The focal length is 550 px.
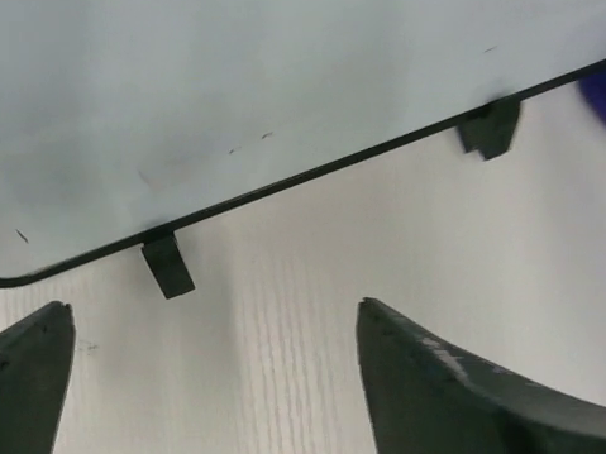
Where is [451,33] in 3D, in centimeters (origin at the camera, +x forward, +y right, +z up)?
(20.0, 5.0, 6.7)

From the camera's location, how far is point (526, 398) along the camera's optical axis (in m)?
0.09

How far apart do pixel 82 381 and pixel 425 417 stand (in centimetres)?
16.2

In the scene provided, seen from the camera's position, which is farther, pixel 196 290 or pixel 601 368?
pixel 601 368

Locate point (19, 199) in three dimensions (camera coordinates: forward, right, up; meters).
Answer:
(0.164, -0.091, 0.009)

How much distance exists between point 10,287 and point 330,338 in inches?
5.33

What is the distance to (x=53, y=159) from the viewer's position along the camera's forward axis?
0.524 feet

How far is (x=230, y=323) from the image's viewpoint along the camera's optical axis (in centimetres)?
23.4

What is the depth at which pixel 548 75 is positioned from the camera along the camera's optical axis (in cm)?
24.2

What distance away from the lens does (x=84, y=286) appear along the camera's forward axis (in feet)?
0.72

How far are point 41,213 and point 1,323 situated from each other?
0.07 metres

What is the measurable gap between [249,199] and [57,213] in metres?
0.08

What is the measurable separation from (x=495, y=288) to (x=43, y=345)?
0.691ft

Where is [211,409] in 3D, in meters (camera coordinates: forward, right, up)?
(0.228, -0.039, -0.078)

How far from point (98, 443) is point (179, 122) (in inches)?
5.43

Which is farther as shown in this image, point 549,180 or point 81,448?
point 549,180

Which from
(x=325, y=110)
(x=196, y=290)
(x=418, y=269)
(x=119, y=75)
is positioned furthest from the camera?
(x=418, y=269)

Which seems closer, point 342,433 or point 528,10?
point 528,10

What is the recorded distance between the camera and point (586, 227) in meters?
0.28

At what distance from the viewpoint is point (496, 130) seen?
245 millimetres

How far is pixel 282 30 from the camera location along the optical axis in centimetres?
16.7

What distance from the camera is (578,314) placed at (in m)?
0.28

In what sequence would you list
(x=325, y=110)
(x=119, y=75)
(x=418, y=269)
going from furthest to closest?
(x=418, y=269)
(x=325, y=110)
(x=119, y=75)
